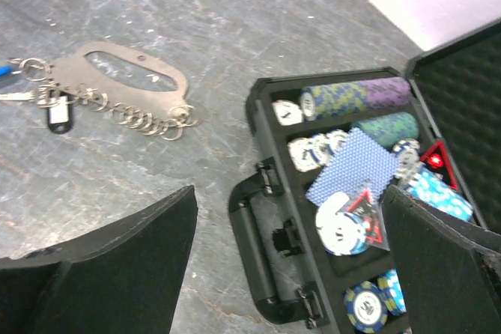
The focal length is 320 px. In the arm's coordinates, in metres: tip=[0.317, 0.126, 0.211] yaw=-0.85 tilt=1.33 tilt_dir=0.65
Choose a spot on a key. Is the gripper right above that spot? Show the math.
Key: at (17, 96)
Spot straight below the gripper: (228, 252)
Error right in the image ≈ -0.220 m
Error up in the image ≈ 0.139 m
Image right, in the arm's axes = (cos(yaw), sin(yaw)) = (cos(-0.85), sin(-0.85)) = (0.660, -0.751)
Image up, in the arm's axes = (-sin(yaw), cos(yaw)) = (0.751, 0.660)
Move = error right × image right + error up × image up = -0.220 × (0.660, -0.751) + 0.139 × (0.751, 0.660) = (-0.041, 0.257) m
Goal = tip + move = (0.317, 0.126) + (-0.041, 0.257) = (0.276, 0.383) m
Length of the move = √((-0.041)² + 0.257²) = 0.260 m
Lined up (within 0.02 m)? 0.260 ≥ 0.02, so no
